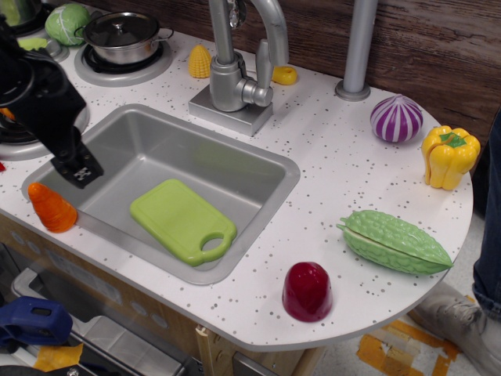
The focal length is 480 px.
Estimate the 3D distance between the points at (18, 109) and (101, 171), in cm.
8.8
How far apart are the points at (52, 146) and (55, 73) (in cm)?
5.5
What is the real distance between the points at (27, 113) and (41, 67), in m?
0.04
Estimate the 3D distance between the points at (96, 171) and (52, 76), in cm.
9.8
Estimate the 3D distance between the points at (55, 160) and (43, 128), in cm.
2.6
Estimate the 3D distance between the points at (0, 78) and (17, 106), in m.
0.02
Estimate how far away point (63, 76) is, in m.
0.34
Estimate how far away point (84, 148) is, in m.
0.37
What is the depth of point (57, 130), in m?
0.36
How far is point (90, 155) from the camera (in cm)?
37.5
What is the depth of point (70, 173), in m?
0.38
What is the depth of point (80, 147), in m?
0.37
